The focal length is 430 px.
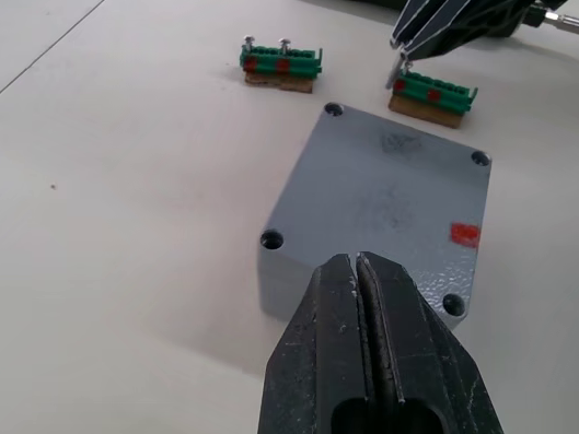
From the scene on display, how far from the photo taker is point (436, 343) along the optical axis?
65 millimetres

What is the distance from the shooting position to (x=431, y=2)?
0.487ft

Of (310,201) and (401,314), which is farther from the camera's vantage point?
(310,201)

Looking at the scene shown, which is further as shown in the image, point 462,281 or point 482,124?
point 482,124

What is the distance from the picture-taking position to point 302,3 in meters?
0.31

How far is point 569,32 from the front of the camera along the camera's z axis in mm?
314

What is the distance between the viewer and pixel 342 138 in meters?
0.16

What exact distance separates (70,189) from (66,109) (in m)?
0.06

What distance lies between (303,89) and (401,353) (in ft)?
0.70

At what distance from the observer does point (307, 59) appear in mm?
246

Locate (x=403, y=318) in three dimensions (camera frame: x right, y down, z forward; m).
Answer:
(0.018, 0.016, 0.067)

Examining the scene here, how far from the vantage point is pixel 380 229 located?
0.14 meters

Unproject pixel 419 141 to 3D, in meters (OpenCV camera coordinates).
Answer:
(0.051, -0.030, 0.166)

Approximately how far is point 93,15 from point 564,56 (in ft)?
1.06

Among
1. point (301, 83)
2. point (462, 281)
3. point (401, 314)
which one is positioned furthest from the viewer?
point (301, 83)

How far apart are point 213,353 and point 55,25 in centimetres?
23.5

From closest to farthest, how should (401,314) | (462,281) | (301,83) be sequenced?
(401,314) → (462,281) → (301,83)

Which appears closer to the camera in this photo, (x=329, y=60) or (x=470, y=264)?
(x=470, y=264)

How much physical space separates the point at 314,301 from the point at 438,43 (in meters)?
0.13

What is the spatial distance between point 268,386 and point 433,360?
24mm

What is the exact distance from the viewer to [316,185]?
0.15 m

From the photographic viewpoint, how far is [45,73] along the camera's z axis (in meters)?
0.25

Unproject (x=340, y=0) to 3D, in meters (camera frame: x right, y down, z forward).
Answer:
(0.038, -0.158, 0.314)
